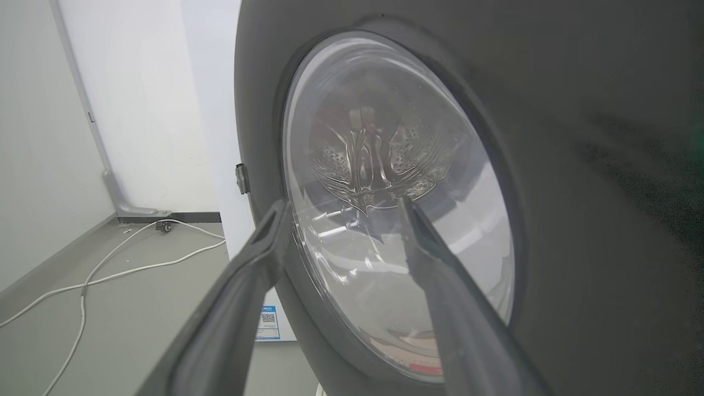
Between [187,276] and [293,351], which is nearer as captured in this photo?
[293,351]

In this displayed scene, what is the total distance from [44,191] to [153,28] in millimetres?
615

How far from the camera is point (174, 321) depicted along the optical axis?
718mm

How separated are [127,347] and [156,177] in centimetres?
65.2

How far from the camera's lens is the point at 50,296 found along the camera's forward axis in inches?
30.81

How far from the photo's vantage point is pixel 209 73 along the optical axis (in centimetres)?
38.4

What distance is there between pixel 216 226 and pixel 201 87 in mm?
870

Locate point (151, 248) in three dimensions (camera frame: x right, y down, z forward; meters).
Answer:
(-0.746, 0.219, 1.011)

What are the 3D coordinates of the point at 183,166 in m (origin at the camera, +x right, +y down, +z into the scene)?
(-0.645, -0.095, 1.055)

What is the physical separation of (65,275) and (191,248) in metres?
0.397

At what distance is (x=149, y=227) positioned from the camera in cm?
113.2

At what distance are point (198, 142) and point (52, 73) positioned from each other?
465 mm

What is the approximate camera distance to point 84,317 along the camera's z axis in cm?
72.6

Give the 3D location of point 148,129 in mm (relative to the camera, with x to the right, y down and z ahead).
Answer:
(-737, -227, 981)

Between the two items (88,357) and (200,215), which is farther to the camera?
(200,215)

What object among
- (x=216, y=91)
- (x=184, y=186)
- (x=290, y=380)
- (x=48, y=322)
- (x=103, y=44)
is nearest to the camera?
(x=216, y=91)

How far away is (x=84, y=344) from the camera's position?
650 millimetres

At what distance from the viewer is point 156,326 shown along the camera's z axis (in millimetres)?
705

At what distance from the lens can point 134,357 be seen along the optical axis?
2.055 ft

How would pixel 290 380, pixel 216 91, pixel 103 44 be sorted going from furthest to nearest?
pixel 103 44 > pixel 290 380 > pixel 216 91

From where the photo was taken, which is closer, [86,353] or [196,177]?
[86,353]

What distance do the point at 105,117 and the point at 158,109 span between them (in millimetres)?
208

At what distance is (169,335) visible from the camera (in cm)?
66.7
